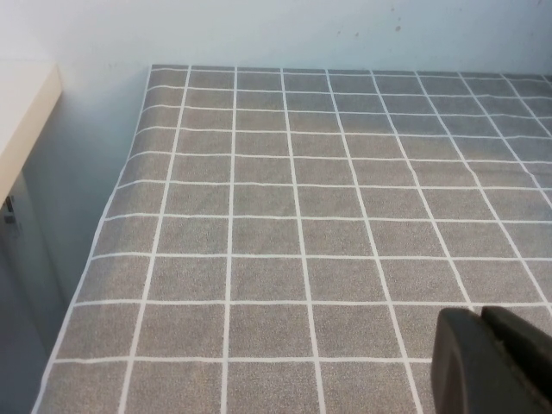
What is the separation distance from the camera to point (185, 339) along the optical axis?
0.884 feet

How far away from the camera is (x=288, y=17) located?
49.9cm

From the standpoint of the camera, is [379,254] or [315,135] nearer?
[379,254]

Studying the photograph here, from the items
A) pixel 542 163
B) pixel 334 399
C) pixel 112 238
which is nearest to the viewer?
pixel 334 399

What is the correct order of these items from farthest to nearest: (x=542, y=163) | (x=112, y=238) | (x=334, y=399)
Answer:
(x=542, y=163), (x=112, y=238), (x=334, y=399)

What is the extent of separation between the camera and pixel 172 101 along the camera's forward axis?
463 millimetres

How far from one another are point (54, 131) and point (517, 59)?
490 millimetres

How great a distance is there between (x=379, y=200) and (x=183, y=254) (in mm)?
145

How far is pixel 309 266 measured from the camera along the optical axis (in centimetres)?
31.6

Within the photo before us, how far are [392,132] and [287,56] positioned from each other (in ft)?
0.480

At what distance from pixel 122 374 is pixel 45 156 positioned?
386 millimetres

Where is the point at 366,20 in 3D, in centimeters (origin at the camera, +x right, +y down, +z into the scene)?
(9.1, -18.8, 50.8)

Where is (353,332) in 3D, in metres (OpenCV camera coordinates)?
(0.043, 0.064, 0.280)

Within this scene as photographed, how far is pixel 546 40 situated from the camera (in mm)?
540

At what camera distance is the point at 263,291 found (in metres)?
0.299

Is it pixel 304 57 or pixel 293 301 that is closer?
pixel 293 301

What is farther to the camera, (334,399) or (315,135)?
(315,135)

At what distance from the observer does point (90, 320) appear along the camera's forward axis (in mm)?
274

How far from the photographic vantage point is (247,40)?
50.9cm

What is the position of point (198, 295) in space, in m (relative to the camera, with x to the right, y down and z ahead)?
(-0.042, 0.046, 0.293)

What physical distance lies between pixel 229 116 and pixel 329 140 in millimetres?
90

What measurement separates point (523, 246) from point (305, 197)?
0.479ft

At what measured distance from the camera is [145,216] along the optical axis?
1.122 feet
